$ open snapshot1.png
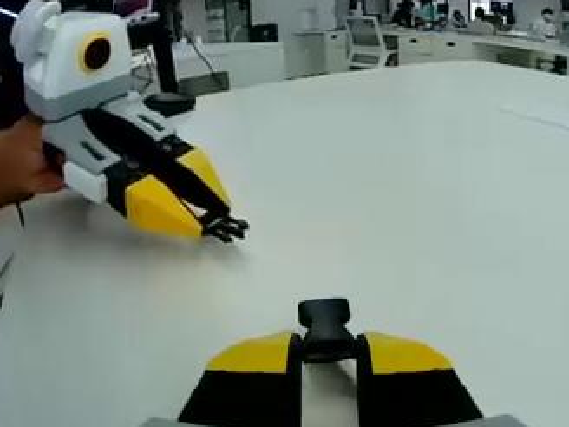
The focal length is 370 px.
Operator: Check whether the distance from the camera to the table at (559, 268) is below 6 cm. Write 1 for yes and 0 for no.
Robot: 0
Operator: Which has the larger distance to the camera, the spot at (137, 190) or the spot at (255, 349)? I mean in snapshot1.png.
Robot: the spot at (137, 190)
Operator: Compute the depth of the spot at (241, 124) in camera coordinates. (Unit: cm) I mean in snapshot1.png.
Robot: 47.2 cm
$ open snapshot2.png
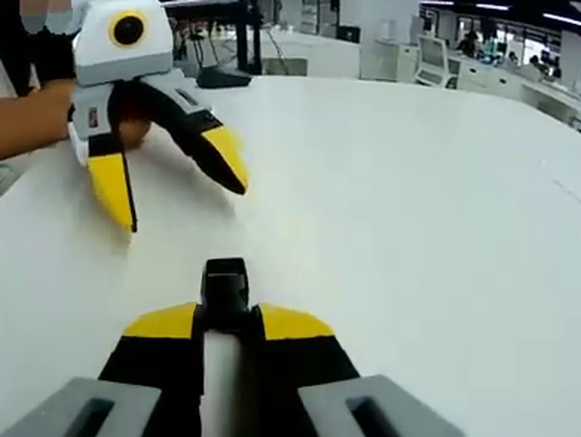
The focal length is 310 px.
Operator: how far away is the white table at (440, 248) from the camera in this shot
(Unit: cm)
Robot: 18.4 cm
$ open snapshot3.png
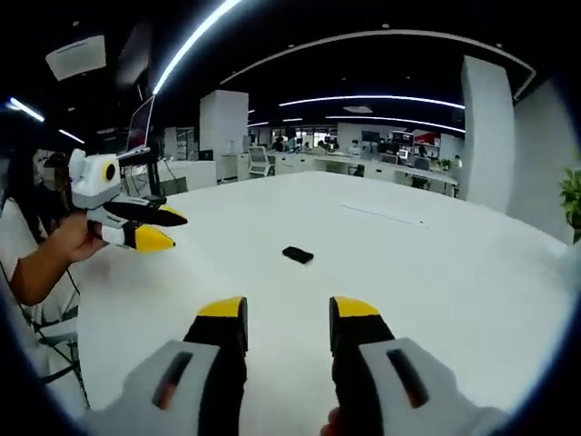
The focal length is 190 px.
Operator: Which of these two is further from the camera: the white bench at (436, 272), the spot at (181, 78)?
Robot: the spot at (181, 78)
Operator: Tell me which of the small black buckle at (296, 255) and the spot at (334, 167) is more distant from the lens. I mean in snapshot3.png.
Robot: the spot at (334, 167)
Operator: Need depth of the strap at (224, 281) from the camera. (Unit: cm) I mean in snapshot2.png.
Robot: 14.2 cm
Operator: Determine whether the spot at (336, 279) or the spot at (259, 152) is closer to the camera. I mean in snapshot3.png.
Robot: the spot at (336, 279)
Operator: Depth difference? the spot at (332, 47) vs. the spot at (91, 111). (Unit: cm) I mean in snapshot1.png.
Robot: 347.8 cm
